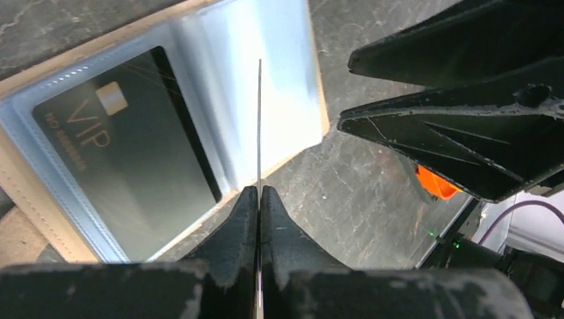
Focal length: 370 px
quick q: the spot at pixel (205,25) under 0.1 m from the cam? No
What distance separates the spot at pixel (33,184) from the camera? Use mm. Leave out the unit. 128
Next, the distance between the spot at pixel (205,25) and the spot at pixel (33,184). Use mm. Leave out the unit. 91
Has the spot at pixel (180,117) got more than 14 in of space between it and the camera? No
